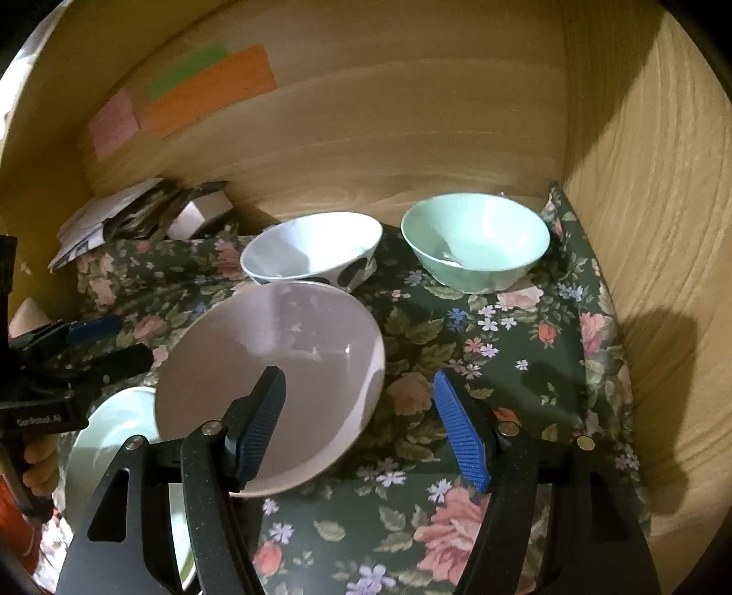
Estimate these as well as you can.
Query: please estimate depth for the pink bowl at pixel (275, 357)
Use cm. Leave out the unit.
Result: 21.6
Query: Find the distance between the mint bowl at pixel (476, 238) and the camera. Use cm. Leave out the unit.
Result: 29.0
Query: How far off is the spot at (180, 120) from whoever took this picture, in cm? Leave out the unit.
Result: 25.9
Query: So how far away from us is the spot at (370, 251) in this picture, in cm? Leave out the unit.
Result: 23.7
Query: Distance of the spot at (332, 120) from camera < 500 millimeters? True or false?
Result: true
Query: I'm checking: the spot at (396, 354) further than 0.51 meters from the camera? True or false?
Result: false
